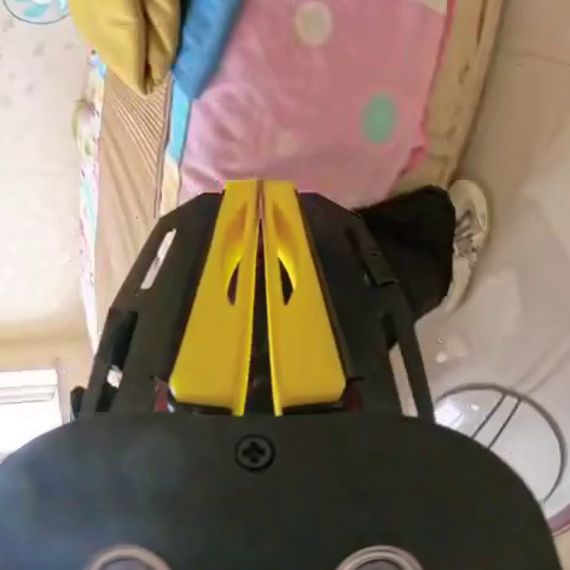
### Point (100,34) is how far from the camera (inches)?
9.2 in

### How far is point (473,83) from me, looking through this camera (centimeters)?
52.6 cm

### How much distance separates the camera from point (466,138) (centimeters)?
65.2 cm

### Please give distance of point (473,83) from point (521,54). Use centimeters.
17.0 cm

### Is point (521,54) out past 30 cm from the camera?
yes

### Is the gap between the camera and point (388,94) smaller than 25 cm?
no

